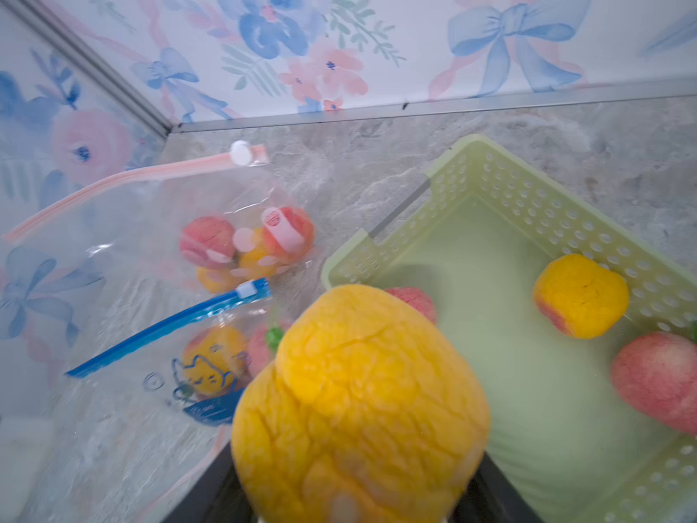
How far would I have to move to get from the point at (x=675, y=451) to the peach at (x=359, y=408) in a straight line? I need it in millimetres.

330

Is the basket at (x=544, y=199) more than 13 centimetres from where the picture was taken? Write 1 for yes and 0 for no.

1

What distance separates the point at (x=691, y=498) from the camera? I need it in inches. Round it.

8

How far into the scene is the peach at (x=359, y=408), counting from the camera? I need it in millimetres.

62

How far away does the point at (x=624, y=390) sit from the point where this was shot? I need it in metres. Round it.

0.23

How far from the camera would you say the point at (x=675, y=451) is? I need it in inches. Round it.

9

